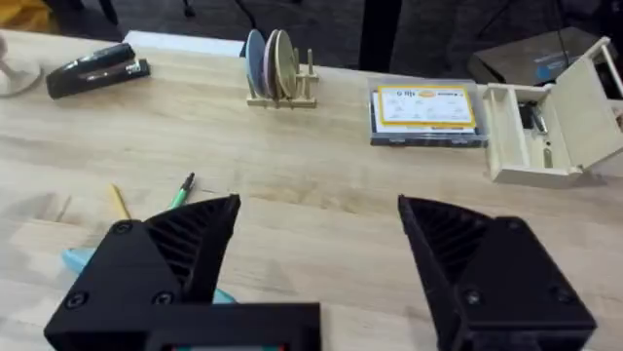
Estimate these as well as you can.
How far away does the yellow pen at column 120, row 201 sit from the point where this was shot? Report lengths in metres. The yellow pen at column 120, row 201 sits about 0.558 m away.
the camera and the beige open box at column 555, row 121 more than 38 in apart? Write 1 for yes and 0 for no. 0
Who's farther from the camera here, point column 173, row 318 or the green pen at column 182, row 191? The green pen at column 182, row 191, I'd say.
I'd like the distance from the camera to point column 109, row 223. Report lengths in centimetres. 54.1 cm from the camera.
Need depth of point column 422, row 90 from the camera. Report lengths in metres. Close to 0.633 m.
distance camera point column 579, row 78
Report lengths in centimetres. Looks like 55.7 cm.
